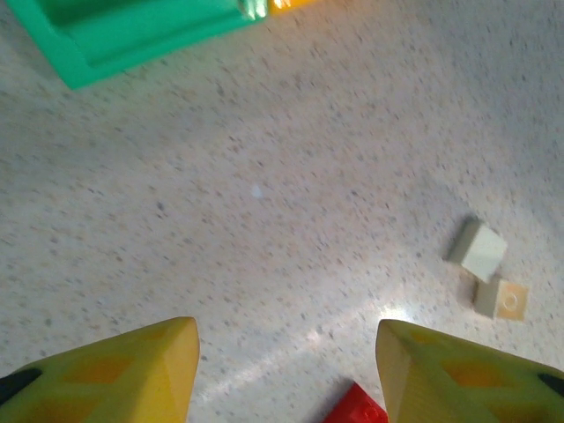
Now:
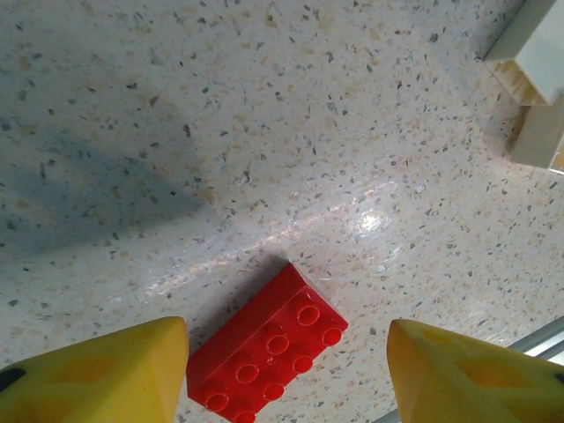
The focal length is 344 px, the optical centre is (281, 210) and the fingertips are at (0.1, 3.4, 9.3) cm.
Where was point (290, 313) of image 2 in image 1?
[361, 413]
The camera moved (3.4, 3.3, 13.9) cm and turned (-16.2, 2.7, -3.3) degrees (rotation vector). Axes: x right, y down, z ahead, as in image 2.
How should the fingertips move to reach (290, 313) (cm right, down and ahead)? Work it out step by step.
Same point in image 1: (361, 413)
Lens distortion: small
Without the rotation = (361, 413) rotated by (16.2, -2.7, 3.3) degrees = (328, 300)
Shift in x = 328 - 290 = 38 px
Pixels from centre = 328 - 281 = 47 px
Depth = (focal length × move right - pixels from centre × move ahead) / shift = (344 × 3.4 - 47 × 13.9) / 38 = (1169.6 - 653.3) / 38 = 516.3 / 38 = 13.6 cm
Right of the camera = (x - centre x) × depth / focal length = (290 - 281) × 13.6 / 344 = 0.4 cm
Down from the camera = (y - centre y) × depth / focal length = (313 - 210) × 13.6 / 344 = 4.1 cm
From the fingertips = (right, down, depth) - fingertips = (0.4, 4.1, 13.6) - (0.1, 3.4, 9.3) = (0.3, 0.7, 4.3) cm
Between the fingers? no
